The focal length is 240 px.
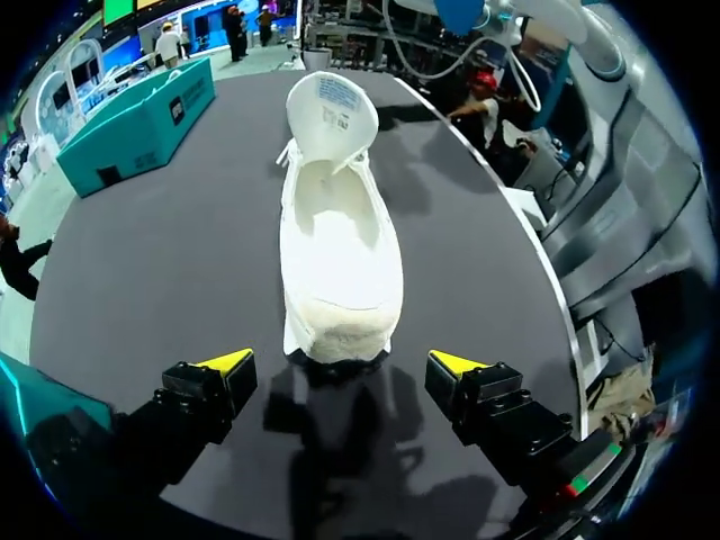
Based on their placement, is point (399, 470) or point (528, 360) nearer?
point (399, 470)

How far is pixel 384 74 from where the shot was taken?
704 millimetres

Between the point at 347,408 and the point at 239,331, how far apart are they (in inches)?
4.74

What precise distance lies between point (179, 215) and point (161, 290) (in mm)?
111

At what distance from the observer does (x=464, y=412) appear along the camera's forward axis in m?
0.07

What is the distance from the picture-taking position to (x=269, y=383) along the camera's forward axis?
18.2 cm

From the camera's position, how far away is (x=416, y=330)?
8.79 inches

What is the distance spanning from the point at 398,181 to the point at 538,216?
788mm

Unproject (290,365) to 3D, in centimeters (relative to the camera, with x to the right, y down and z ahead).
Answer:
(-5.4, 8.4, 19.3)

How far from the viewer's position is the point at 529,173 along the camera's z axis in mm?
828

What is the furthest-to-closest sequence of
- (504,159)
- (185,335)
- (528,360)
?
(504,159) > (528,360) > (185,335)

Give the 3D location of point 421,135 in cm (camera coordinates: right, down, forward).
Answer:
(14.4, -27.9, 42.6)

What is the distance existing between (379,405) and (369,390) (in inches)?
0.66

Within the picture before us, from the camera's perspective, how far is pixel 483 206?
33.6 centimetres

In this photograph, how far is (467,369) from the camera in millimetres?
83

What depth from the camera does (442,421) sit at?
180 millimetres

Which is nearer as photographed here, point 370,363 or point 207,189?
point 370,363

